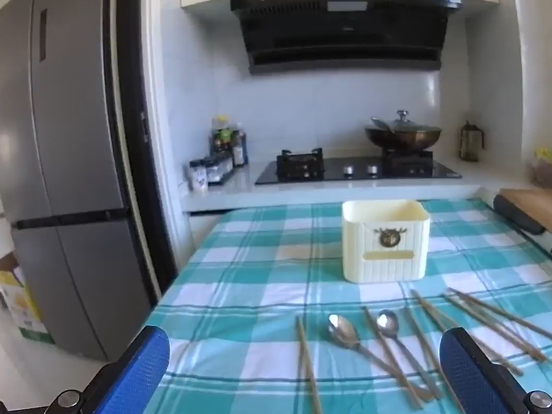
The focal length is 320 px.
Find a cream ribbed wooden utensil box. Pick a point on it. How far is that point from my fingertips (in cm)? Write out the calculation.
Where the fingertips would meet: pixel (301, 322), depth ≈ 13.1 cm
Cream ribbed wooden utensil box: pixel (385, 234), depth ≈ 56.3 cm
Forward = object depth - fingertip depth = 56.3 - 13.1 = 43.2 cm
Right of the fingertips ≈ 14.7 cm
Down from the fingertips ≈ -4.0 cm
Distance = √(forward² + right² + down²) = √(43.2² + 14.7² + (-4.0)²) = 45.8 cm
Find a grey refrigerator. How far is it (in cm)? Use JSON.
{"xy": [59, 173], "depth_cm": 97.1}
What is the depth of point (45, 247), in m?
1.107
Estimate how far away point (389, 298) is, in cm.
55.6
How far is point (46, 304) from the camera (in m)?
1.253
